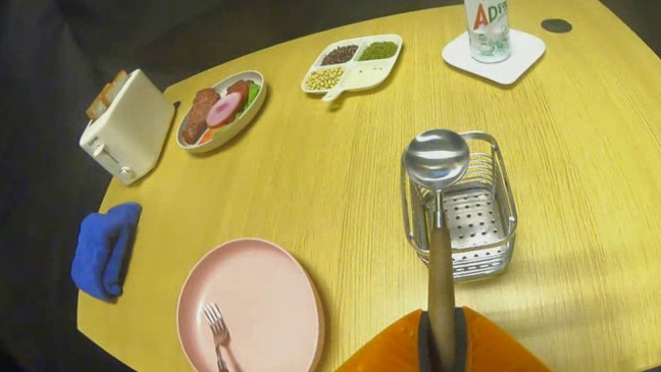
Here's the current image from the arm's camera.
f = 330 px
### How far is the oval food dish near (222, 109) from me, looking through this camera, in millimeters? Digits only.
590

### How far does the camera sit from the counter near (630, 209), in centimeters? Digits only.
21.9

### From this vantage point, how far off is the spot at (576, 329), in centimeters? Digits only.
19.2

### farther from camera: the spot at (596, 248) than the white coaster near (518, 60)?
nope

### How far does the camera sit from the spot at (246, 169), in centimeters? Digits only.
50.3

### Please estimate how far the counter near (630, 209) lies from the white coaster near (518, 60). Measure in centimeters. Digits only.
29.1

